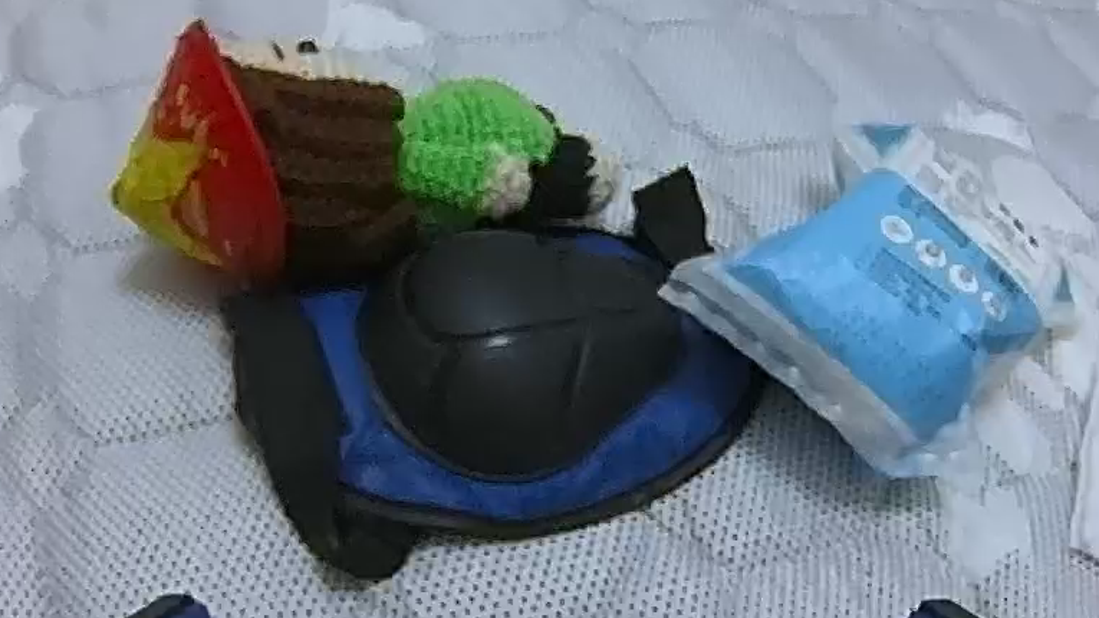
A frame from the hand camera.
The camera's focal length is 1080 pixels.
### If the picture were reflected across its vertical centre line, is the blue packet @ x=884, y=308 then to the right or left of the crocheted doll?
left

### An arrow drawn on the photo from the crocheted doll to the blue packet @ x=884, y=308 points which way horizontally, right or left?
right

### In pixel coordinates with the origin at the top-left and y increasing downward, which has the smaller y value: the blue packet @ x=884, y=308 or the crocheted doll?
the crocheted doll

